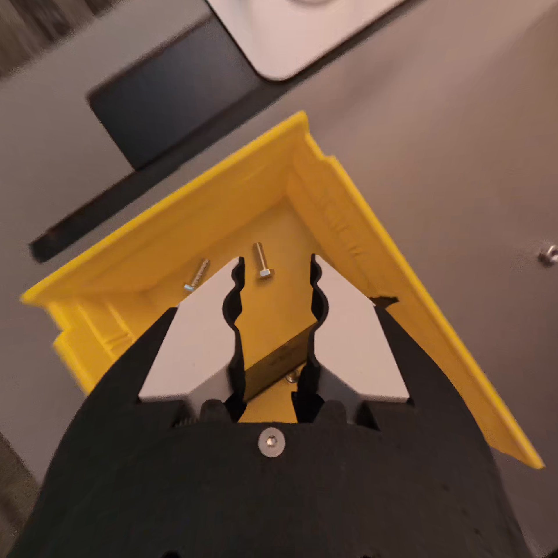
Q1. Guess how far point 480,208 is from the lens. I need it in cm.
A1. 25.5 centimeters

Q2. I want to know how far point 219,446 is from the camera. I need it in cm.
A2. 4.9 centimeters

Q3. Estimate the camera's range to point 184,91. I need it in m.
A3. 0.250 meters

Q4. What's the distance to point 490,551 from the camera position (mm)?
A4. 38 millimeters

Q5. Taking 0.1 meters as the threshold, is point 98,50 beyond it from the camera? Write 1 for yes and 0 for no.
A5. 1

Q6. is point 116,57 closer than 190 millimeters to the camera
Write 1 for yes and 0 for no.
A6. 0

